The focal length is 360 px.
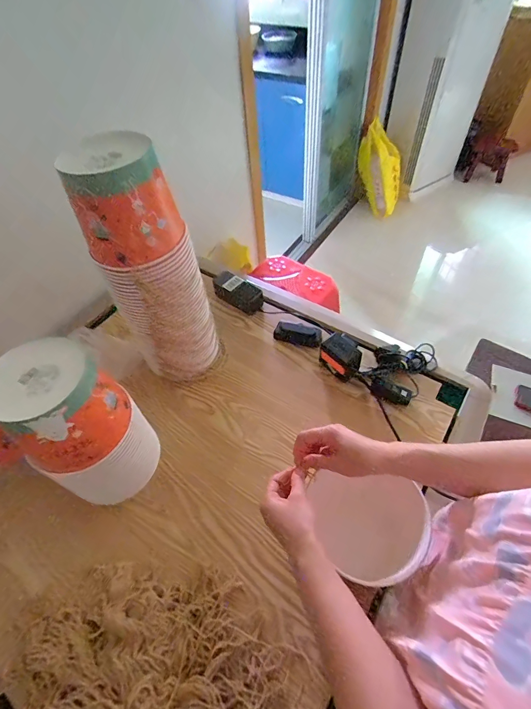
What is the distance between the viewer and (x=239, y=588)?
1.758 ft

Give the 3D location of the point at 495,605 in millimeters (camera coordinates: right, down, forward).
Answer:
(184, 200, 286)

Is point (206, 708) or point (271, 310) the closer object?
point (206, 708)

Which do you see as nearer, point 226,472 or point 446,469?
point 446,469

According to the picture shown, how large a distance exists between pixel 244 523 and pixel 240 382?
0.28 meters

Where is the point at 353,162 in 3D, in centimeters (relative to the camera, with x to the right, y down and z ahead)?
(54.4, -118.2, 220.3)

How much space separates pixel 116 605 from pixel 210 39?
137.8 cm

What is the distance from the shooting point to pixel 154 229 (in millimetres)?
515

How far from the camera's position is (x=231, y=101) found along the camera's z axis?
1200mm

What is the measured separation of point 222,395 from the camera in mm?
747

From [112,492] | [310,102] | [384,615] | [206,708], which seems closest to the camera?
[206,708]

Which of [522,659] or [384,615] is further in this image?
[384,615]

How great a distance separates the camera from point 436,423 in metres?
0.68

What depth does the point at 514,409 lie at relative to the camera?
105.4 cm

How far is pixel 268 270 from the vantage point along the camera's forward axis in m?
1.27

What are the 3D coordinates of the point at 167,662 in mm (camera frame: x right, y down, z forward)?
(-125, 392, 457)

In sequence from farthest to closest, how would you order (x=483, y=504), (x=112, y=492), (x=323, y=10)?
1. (x=323, y=10)
2. (x=112, y=492)
3. (x=483, y=504)

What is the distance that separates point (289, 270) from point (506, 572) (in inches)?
40.67

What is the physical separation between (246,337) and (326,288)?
1.564ft

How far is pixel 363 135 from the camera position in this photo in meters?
2.08

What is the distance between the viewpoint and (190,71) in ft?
3.74

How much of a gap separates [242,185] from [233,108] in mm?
283

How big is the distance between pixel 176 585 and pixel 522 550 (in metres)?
0.46
